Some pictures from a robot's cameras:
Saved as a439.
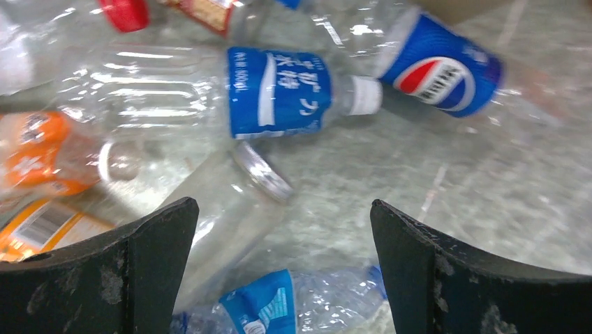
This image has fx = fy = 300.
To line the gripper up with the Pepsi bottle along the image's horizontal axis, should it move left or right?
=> Right
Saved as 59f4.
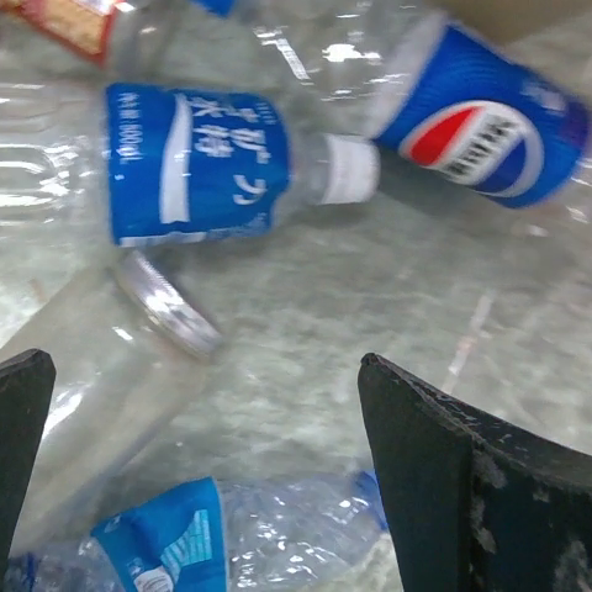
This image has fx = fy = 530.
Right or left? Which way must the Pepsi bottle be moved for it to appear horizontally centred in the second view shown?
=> Left
